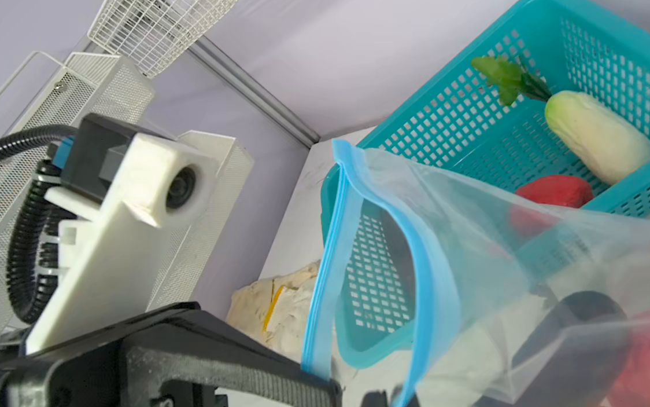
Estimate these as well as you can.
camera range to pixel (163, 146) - 16.3 cm
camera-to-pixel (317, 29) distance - 60.7 cm
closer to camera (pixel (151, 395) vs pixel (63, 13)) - pixel (151, 395)
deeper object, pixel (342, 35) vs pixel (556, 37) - pixel (342, 35)
